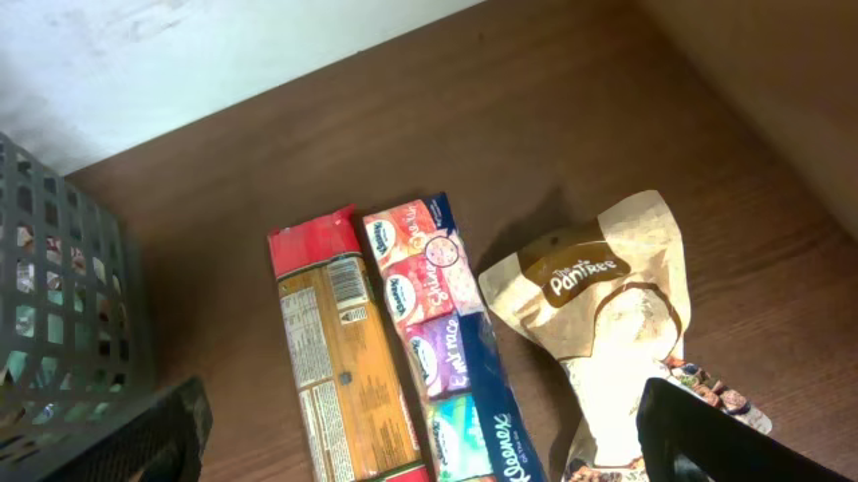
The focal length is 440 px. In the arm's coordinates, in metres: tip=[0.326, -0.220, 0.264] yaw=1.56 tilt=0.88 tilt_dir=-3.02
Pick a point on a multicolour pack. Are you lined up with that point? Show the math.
Multicolour pack: at (484, 450)
Going straight down, the gripper lands at: (474, 428)
Offset right in the picture: about 0.006 m
Offset up in the picture: about -0.013 m
Picture right, in the arm's axes = (cos(yaw), sin(yaw)) = (cos(1.56), sin(1.56)) = (0.011, 1.000)
Picture up, in the arm's axes = (-sin(yaw), cos(yaw)) = (-1.000, 0.011)
Move = offset right * picture right + offset up * picture up = 0.006 * (0.011, 1.000) + (-0.013) * (-1.000, 0.011) = (0.013, 0.006) m
Target = tip + move = (0.326, -0.220) + (0.013, 0.006) = (0.339, -0.214) m
Distance to move = sqrt(0.013^2 + 0.006^2) = 0.014 m
Lined up (within 0.02 m)? 0.014 < 0.02, so yes
